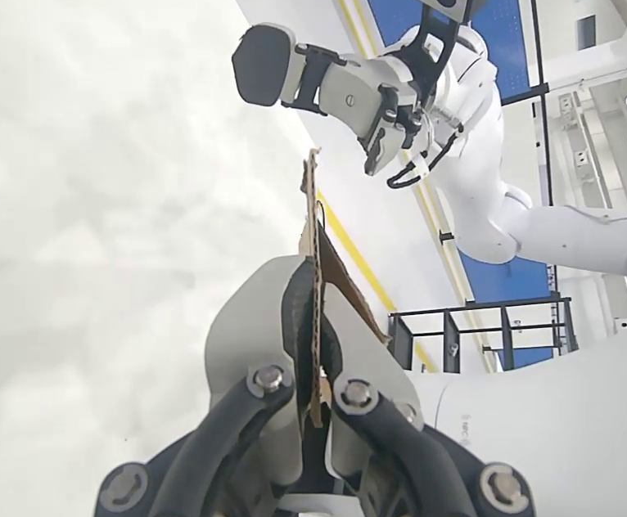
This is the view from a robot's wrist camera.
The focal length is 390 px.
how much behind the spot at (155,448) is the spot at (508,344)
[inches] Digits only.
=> 75.7
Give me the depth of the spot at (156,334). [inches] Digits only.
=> 15.1
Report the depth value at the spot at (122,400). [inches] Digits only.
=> 13.3
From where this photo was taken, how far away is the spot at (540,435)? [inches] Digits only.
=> 16.2
